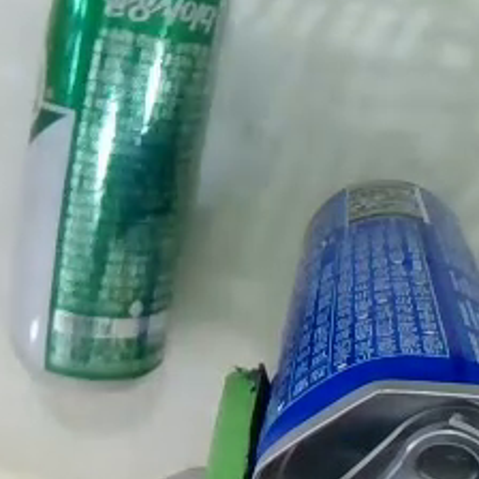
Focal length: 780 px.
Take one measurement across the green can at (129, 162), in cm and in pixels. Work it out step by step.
Physical size ≈ 5.0 cm
Endpoints: (30, 147), (195, 173)
Size in pixels = √((195 - 30)² + (173 - 147)²) = 167 px
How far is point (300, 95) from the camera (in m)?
0.259
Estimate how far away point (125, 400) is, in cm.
26.5
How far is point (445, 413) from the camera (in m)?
0.100
